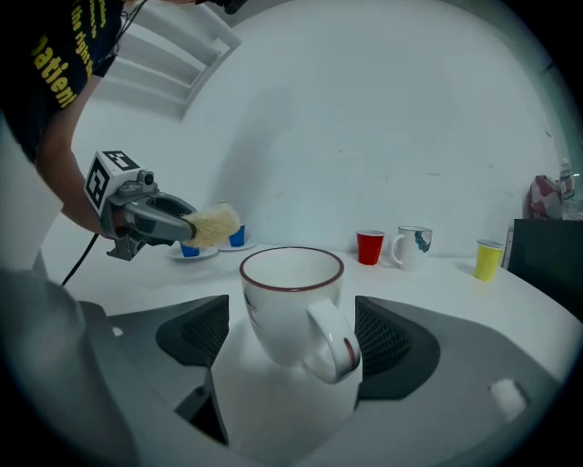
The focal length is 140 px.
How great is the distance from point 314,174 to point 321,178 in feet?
0.080

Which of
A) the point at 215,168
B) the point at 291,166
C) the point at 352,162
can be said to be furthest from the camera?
the point at 215,168

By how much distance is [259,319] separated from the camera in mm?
77

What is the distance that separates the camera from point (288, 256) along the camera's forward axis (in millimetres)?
127

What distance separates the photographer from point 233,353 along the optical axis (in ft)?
0.351

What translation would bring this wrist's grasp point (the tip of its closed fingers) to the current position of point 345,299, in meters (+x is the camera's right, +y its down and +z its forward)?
(0.093, 0.051, 0.086)

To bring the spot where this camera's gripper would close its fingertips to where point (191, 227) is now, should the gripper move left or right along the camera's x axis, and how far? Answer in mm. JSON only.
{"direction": "left", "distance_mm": 122}

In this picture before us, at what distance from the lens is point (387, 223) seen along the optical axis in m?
0.354

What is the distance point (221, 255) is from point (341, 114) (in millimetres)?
589

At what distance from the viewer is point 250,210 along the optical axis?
0.536 m

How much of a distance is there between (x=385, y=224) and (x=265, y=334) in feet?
1.365

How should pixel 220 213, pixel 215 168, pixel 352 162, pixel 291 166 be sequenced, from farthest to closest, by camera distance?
pixel 215 168, pixel 291 166, pixel 352 162, pixel 220 213

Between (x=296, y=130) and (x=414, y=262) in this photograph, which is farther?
(x=296, y=130)

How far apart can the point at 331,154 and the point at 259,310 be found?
0.446 m

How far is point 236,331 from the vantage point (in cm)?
13.8

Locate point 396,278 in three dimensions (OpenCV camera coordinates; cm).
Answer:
(21.4, 9.3, 22.9)

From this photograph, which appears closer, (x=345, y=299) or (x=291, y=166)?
(x=345, y=299)

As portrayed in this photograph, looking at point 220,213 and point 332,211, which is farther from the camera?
point 332,211

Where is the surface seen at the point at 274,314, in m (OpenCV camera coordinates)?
(-0.009, 0.046, 0.070)

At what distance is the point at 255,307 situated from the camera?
0.077 metres

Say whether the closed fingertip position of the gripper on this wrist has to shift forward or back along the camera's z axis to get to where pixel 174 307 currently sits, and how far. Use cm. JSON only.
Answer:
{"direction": "back", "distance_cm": 5.6}

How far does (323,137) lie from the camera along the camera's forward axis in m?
0.381

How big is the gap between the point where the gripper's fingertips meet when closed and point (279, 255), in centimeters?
3.7

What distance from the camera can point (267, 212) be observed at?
1.657 feet

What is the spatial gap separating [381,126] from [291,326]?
0.517 metres

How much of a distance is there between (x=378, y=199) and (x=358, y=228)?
0.342ft

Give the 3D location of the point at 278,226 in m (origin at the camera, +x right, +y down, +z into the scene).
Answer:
(-0.044, -0.021, 0.497)
